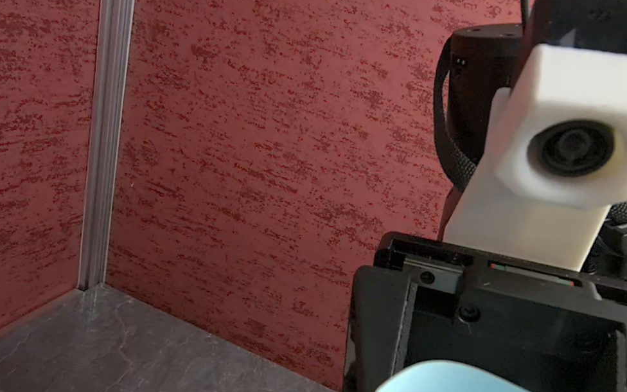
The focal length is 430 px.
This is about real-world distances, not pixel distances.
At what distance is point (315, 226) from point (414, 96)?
25.4 cm

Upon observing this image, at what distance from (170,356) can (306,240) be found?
0.974ft

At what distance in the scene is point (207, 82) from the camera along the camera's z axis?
75.8 centimetres

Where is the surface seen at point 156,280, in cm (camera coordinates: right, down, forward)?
(-30.4, 15.9, 85.8)

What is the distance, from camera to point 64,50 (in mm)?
696

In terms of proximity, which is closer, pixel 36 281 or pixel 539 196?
pixel 539 196

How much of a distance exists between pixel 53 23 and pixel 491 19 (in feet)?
1.988

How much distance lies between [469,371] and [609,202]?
6.9 centimetres

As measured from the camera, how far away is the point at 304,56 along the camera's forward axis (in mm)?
708

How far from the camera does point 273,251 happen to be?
0.783 m

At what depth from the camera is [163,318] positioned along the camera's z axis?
2.689 ft

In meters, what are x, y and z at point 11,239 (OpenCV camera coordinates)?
(-0.454, 0.067, 0.690)

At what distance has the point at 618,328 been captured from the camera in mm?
132

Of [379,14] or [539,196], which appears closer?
[539,196]

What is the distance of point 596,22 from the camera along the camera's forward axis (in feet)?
0.363

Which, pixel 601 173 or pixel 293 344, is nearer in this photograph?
pixel 601 173

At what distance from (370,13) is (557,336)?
60.4cm

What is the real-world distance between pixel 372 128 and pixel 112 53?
432 millimetres

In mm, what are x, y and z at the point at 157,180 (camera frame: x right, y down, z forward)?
(-278, -19, 817)

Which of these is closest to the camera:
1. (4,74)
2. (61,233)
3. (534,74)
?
(534,74)

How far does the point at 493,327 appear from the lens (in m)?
0.149

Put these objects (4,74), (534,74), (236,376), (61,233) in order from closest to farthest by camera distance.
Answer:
(534,74) < (4,74) < (236,376) < (61,233)

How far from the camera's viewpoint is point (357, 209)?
0.727 m
